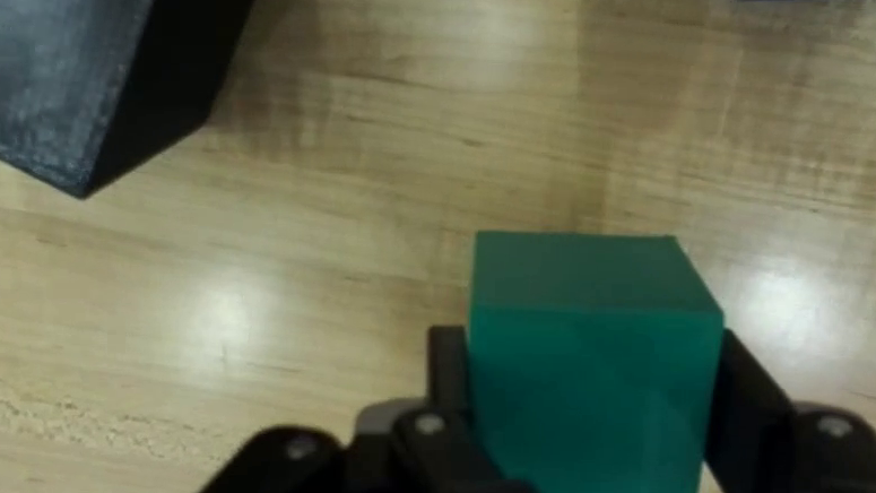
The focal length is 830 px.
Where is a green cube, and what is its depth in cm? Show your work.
Location: (597, 404)
Edge pixels: (469, 372), (713, 385)
Span in pixels = √((713 - 469)² + (385 - 372)²) = 244 px
Physical span ≈ 4.3 cm
Depth = focal length · physical span / span in pixels = 830 · 4.3 / 244 = 14.6 cm
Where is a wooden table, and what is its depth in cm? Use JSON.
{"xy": [50, 312], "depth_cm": 25.1}
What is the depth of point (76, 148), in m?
0.155
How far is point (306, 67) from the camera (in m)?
0.213
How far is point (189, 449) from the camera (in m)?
0.263
